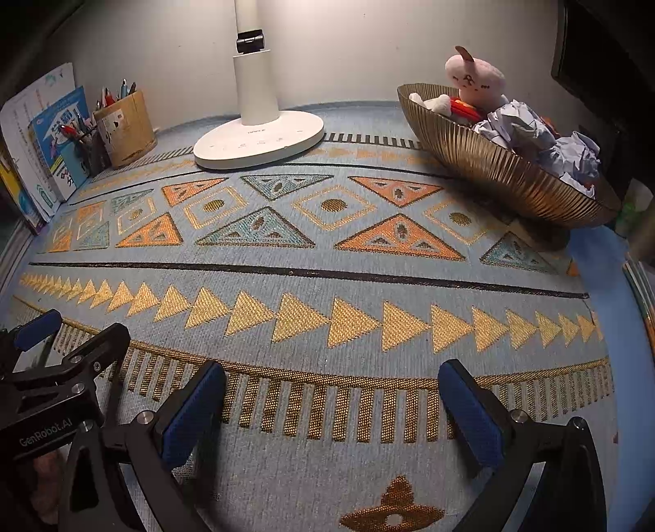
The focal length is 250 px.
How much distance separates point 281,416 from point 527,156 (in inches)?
9.98

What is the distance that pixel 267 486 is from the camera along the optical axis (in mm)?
82

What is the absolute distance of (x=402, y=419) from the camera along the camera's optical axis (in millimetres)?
99

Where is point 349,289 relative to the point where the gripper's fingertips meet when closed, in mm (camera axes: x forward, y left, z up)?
(10, -9, 37)

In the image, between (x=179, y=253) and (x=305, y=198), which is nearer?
(x=179, y=253)

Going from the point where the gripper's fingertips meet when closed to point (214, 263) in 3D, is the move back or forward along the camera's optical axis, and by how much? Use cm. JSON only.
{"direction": "forward", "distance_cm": 2.2}

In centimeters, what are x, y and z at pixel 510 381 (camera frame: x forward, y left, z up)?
(10.4, -9.7, -4.9)

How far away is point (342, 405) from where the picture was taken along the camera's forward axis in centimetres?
10.4

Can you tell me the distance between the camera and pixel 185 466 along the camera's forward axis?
8.3cm

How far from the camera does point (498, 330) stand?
0.122 metres

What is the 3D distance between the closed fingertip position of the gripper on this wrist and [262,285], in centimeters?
5.7

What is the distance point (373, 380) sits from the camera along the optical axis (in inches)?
4.34

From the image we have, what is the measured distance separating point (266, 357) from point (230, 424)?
1.49 inches

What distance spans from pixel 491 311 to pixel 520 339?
27 mm

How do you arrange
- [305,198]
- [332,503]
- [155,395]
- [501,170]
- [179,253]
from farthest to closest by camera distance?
[305,198] > [179,253] > [501,170] > [155,395] > [332,503]

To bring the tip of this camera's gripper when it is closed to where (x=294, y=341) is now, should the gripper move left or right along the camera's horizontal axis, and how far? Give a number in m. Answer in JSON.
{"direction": "left", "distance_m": 0.019}

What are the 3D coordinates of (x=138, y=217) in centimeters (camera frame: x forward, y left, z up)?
(18.8, 18.9, 7.2)

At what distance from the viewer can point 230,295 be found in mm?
137

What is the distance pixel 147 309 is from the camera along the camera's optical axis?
13.1 centimetres

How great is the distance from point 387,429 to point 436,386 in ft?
0.103

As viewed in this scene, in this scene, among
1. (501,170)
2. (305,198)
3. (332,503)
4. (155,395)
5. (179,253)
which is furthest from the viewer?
(305,198)

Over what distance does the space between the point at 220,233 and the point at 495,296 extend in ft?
0.627

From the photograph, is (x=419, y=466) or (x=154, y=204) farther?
(x=154, y=204)

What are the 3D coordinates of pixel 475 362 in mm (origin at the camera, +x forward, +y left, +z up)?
(112, -76, -38)

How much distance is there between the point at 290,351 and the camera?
0.119 meters

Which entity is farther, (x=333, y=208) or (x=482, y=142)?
(x=333, y=208)

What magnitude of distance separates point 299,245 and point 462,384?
0.121 m
